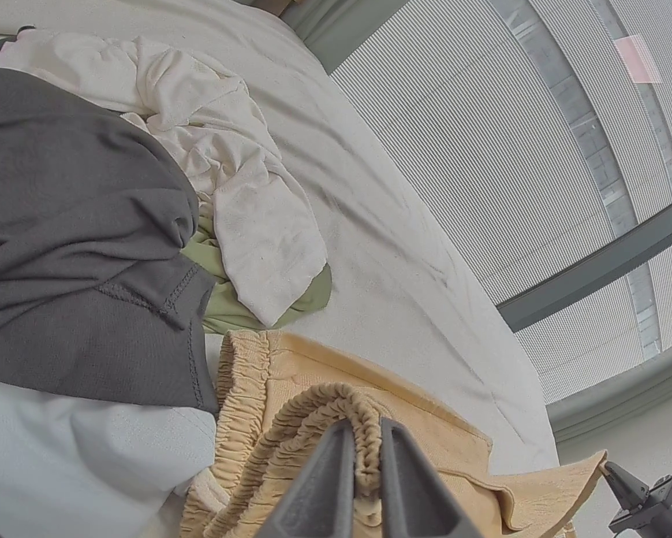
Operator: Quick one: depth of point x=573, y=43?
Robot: 730 millimetres.
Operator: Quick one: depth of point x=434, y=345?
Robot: 463 millimetres.
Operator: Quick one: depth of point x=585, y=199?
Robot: 1006 millimetres.
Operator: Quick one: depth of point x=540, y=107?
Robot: 891 millimetres.
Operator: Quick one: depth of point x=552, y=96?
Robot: 859 millimetres.
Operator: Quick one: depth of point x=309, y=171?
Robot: 431 millimetres.
